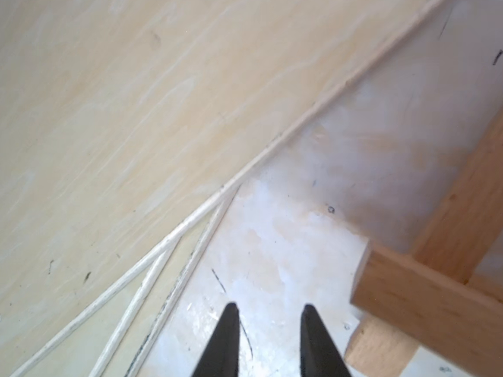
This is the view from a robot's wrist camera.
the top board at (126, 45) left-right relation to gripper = Left.
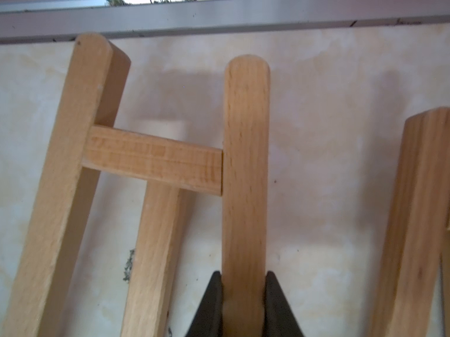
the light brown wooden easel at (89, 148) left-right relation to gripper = Left.
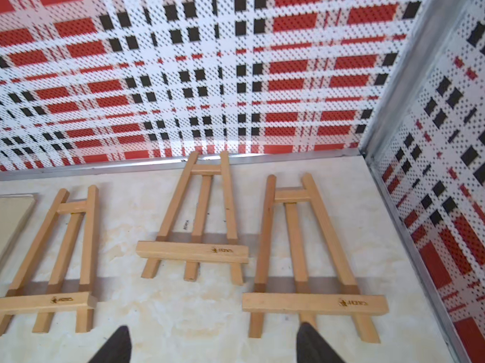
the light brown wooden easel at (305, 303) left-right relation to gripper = Right.
